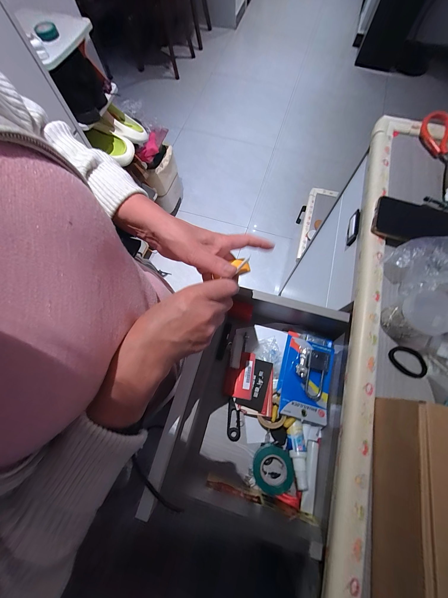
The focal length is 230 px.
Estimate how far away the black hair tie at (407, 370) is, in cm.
31.5
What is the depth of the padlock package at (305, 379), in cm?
41.1
